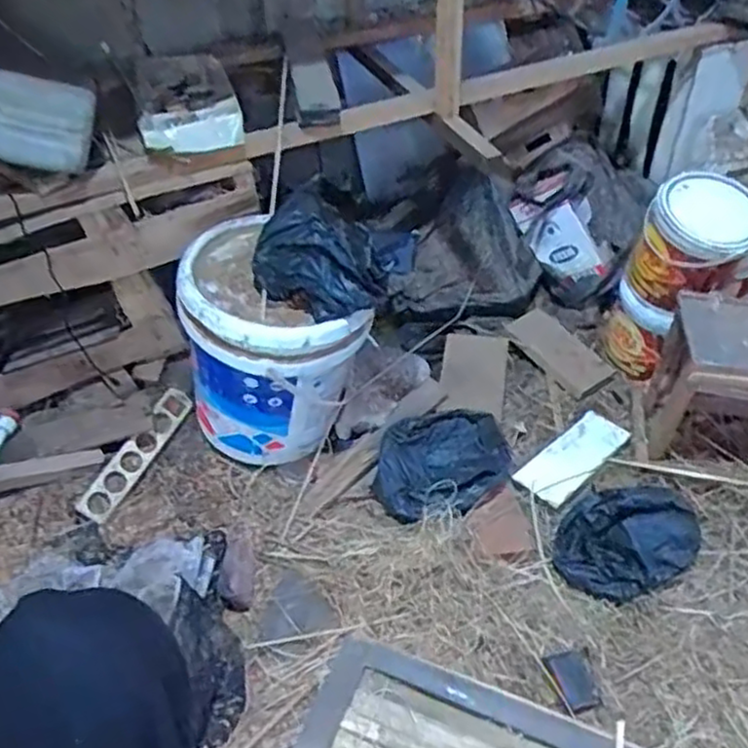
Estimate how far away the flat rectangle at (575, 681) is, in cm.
102.0
